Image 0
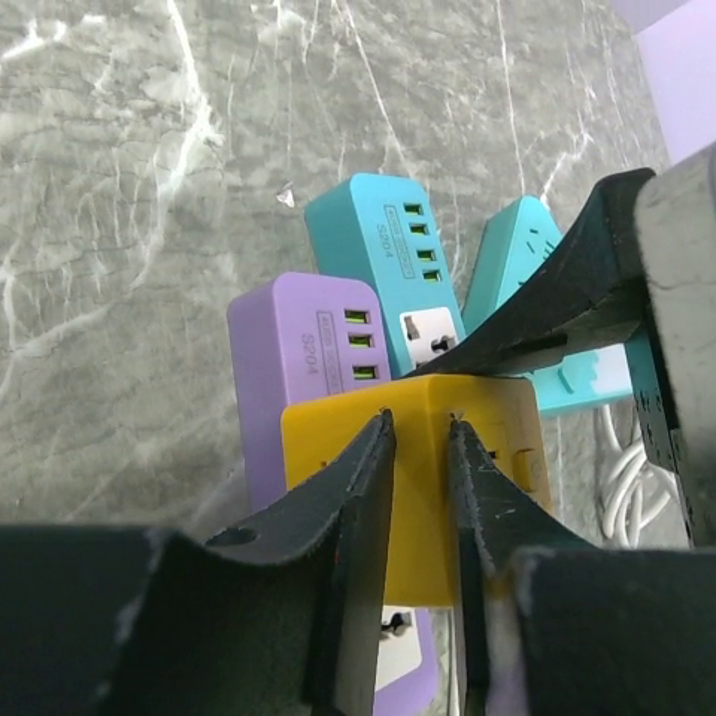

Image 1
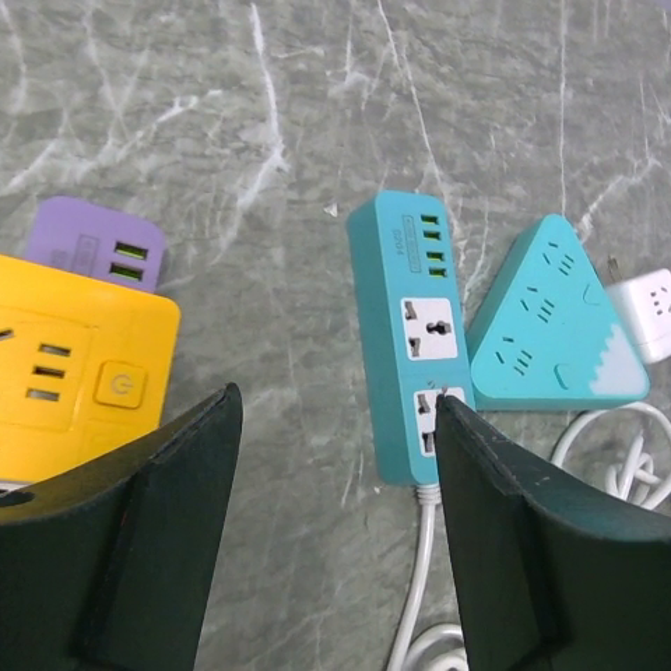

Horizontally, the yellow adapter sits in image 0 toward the right.
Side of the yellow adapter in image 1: left.
